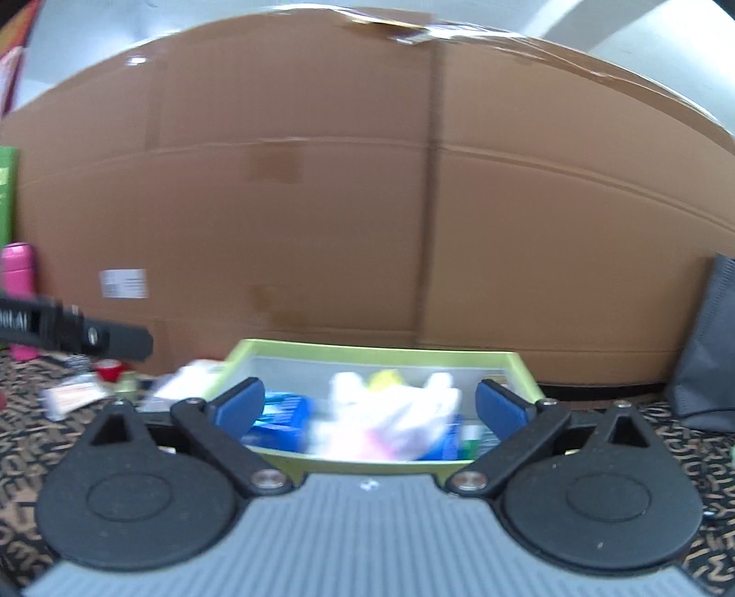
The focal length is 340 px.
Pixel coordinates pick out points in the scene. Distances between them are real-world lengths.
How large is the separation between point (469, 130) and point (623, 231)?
9.23 inches

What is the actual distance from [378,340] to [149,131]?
1.288 feet

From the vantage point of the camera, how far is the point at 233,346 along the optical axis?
40.1cm

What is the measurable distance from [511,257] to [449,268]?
73 mm

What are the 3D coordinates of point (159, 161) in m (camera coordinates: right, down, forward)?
(-0.258, -0.169, 0.340)

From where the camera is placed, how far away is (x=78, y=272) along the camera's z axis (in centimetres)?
38.1

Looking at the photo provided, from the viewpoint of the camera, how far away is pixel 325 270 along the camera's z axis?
0.375 m

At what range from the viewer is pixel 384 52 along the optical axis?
0.989 ft

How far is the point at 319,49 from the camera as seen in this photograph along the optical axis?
30.1cm

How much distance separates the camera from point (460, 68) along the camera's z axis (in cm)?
30.2

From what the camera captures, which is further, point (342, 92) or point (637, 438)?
point (342, 92)

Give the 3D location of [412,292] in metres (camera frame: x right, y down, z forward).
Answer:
(0.048, -0.007, 0.379)

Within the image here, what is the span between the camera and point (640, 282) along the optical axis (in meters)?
0.355

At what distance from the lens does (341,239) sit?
36.5cm

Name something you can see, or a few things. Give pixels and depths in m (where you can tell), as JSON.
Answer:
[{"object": "black bar", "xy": [78, 333], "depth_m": 0.161}, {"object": "lime-green tray", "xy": [276, 352], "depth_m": 0.303}, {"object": "dark grey bag", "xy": [708, 345]}, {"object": "blue box", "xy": [280, 418]}, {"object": "cardboard box", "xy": [368, 207], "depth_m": 0.355}, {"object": "pink bottle", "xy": [19, 271]}]

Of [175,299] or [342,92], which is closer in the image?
[342,92]

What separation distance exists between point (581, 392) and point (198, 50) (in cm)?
65.5
